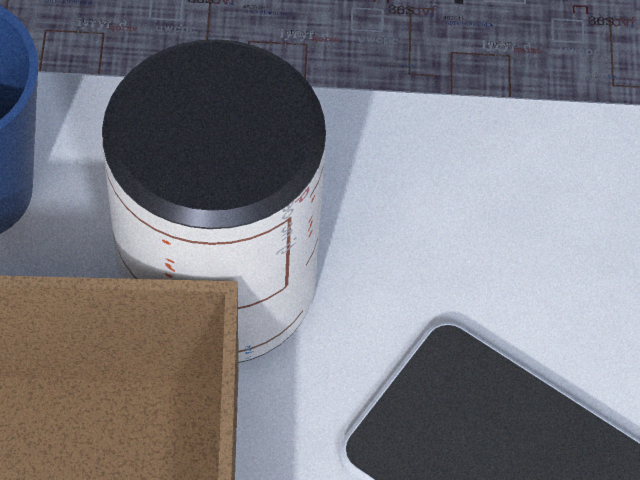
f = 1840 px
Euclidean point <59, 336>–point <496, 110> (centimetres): 20.9
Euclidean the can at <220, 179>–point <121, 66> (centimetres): 94.6
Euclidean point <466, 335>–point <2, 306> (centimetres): 17.3
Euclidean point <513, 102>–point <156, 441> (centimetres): 20.5
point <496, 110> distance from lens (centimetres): 74.4
